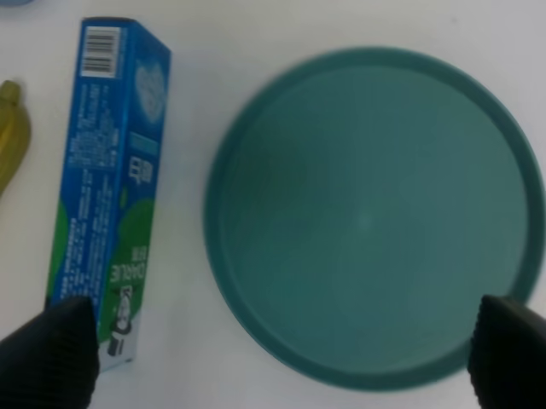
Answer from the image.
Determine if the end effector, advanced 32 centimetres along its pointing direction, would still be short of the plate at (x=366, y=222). no
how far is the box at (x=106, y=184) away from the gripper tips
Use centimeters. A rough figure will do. ~26 centimetres
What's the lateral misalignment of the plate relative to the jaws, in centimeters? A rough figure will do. 6 centimetres to the right
